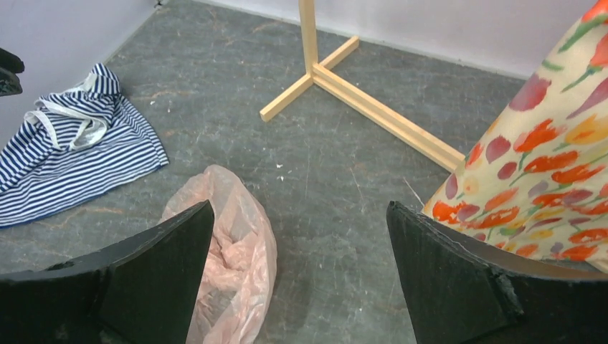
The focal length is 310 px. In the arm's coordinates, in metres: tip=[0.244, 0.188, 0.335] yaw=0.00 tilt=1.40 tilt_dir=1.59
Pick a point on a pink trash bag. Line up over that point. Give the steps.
Pink trash bag: pixel (237, 283)
Going straight down, the gripper lands at: (323, 299)
Error right in the image ≈ -0.115 m
Error up in the image ≈ 0.018 m
Image right, in the arm's axes = (cos(yaw), sin(yaw)) = (cos(0.00), sin(0.00)) = (1.000, 0.000)
Image up, in the arm's axes = (-sin(yaw), cos(yaw)) = (0.000, 1.000)
Move = error right × image right + error up × image up = -0.115 × (1.000, 0.000) + 0.018 × (0.000, 1.000) = (-0.115, 0.018) m
Goal = tip + move = (0.244, 0.188) + (-0.115, 0.018) = (0.129, 0.206) m
Distance to move = √((-0.115)² + 0.018²) = 0.116 m
Lined up to begin with (within 0.02 m)? 0.116 ≥ 0.02, so no
